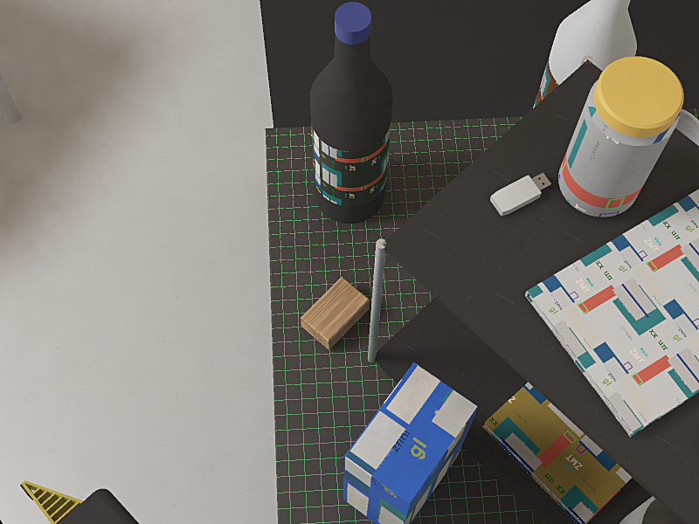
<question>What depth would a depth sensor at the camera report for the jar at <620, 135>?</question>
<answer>About 27.7 inches.</answer>
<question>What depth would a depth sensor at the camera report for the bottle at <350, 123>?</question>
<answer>About 36.5 inches.</answer>
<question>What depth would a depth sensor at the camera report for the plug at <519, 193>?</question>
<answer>About 31.7 inches.</answer>
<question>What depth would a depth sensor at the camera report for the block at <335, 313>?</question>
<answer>About 40.6 inches.</answer>
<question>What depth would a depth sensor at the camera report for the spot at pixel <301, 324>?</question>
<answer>About 41.2 inches.</answer>
